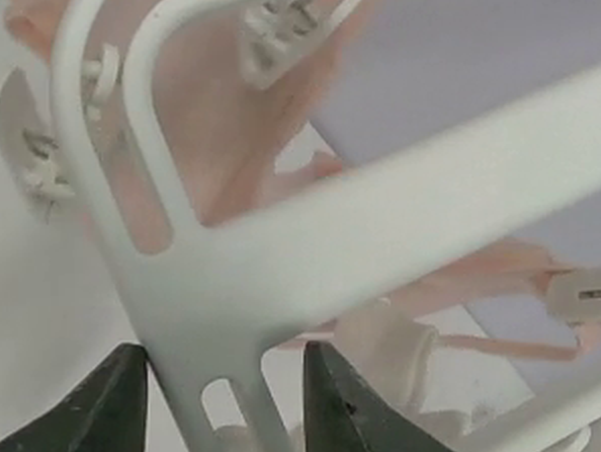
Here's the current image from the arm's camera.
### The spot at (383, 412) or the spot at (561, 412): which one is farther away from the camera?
the spot at (561, 412)

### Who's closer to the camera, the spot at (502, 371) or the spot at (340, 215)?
the spot at (340, 215)

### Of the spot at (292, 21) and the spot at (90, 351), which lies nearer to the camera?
the spot at (292, 21)

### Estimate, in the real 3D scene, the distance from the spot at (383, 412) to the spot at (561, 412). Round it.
7 centimetres

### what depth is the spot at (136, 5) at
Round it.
15 centimetres

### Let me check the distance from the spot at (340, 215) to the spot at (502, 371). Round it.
58 centimetres

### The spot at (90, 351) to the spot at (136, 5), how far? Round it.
36 centimetres

